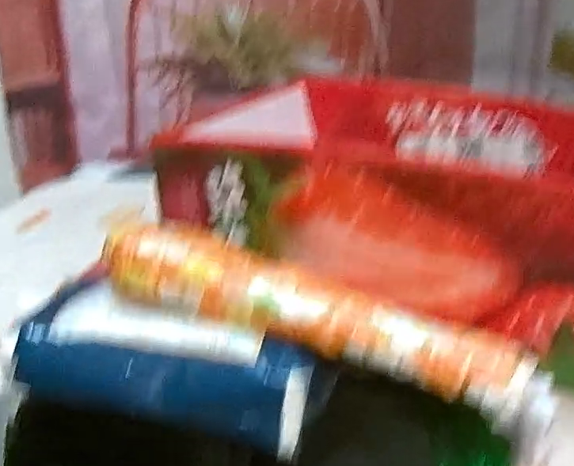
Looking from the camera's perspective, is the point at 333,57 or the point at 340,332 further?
the point at 333,57

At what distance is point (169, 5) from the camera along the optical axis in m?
0.844

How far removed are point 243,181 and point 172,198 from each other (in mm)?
63

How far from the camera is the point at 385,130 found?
1.811 feet

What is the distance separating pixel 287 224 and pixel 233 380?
0.159 m

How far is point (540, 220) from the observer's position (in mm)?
291

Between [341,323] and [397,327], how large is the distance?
2.2 cm

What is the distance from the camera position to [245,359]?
0.746 ft

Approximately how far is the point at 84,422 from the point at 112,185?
0.528 metres

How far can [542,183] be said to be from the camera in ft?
0.932

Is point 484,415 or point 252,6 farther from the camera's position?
point 252,6

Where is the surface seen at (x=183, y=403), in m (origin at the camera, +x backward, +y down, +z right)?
(-0.223, 0.065, -0.041)

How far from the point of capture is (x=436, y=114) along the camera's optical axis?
1.718ft

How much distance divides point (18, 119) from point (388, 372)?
3.450 feet

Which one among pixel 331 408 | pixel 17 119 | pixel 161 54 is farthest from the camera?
pixel 17 119

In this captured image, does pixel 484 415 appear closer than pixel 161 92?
Yes

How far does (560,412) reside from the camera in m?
0.305

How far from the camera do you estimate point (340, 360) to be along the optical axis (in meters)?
0.237

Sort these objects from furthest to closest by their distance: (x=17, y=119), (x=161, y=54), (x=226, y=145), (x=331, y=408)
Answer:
(x=17, y=119) > (x=161, y=54) > (x=226, y=145) > (x=331, y=408)

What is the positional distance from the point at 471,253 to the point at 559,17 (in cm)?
46.5

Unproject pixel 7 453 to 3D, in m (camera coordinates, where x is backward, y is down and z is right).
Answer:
(-0.243, 0.093, -0.135)

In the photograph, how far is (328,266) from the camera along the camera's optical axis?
367 millimetres

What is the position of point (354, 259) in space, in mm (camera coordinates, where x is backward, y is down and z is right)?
(-356, 16, 40)
